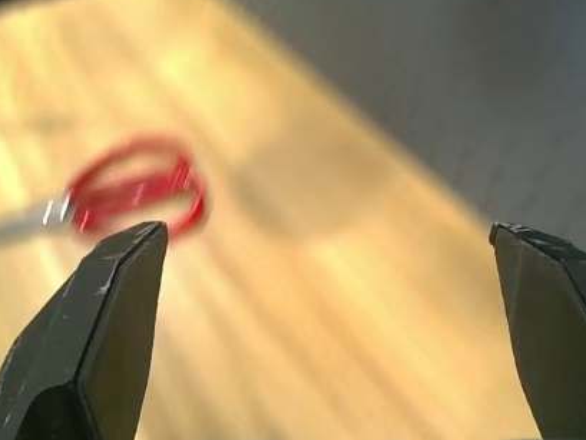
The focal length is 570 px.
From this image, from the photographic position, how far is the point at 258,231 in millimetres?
360

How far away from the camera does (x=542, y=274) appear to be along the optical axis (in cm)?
10.3

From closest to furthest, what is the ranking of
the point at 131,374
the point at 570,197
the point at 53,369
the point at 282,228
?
the point at 53,369, the point at 131,374, the point at 570,197, the point at 282,228

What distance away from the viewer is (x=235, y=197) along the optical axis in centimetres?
38.0

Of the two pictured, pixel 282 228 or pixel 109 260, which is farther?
pixel 282 228

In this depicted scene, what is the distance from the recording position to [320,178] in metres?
0.392

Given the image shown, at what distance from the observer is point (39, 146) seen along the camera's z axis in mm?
409

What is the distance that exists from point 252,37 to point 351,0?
0.502ft

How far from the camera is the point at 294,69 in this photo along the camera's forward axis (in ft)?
1.555

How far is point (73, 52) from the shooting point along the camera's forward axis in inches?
19.37

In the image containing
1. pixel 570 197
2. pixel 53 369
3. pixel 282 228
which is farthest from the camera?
pixel 282 228

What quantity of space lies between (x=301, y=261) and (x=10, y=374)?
270 mm

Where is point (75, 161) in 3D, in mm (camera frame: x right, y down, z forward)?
(-155, -42, 400)

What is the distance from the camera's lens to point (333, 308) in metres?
0.323

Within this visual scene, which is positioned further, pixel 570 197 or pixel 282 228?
pixel 282 228

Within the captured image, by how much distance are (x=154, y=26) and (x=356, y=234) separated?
30.1 centimetres

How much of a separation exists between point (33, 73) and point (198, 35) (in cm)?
14.6

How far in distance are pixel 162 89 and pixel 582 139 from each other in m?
0.314

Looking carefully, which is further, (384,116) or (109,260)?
(384,116)

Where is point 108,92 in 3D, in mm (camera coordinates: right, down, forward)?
(-149, -104, 455)

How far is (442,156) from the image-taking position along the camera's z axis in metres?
0.364

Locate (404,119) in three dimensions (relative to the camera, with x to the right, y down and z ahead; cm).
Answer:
(7.5, -6.8, 38.0)

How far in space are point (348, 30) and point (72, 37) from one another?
0.267 metres
